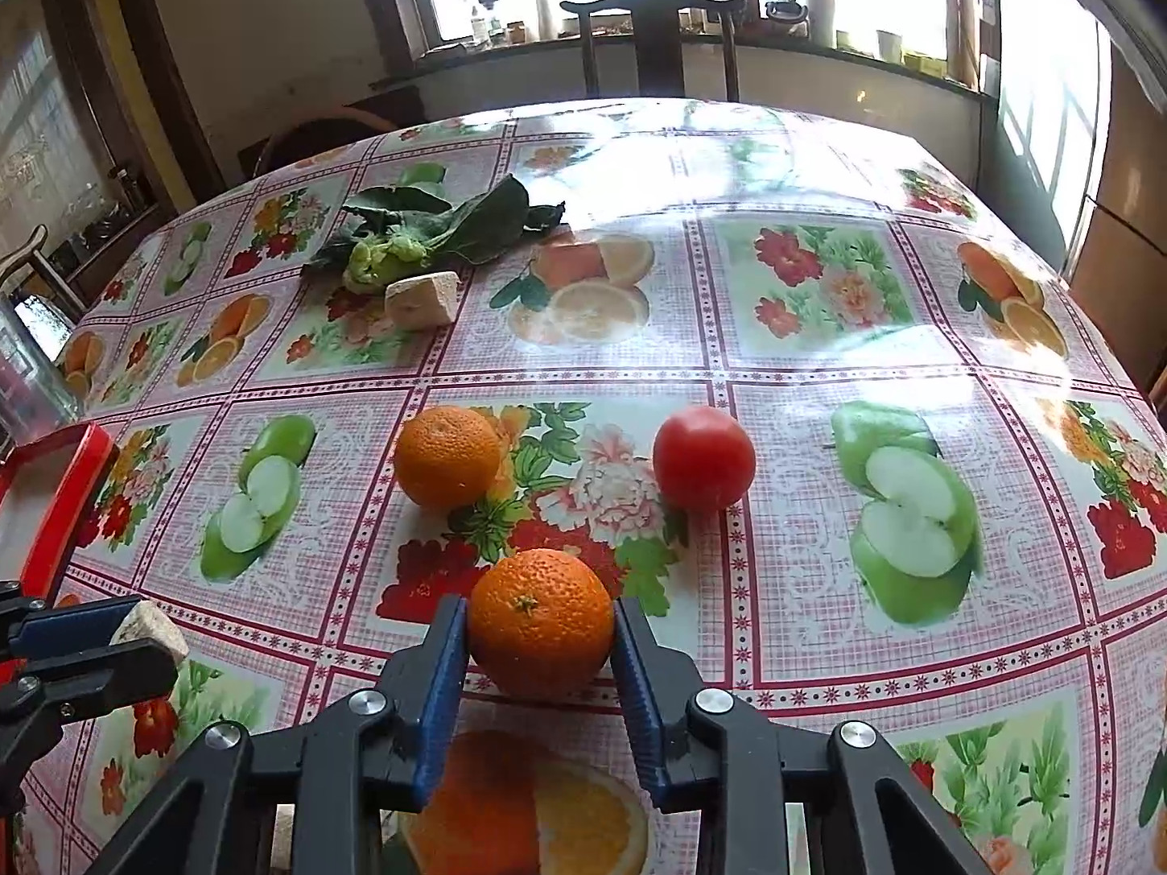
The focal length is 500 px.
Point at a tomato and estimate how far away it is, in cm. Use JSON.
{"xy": [704, 455], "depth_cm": 13.5}
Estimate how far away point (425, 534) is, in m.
0.164
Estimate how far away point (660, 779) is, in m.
0.067
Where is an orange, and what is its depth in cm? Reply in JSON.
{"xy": [538, 611], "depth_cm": 10.4}
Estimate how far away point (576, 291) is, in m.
0.227
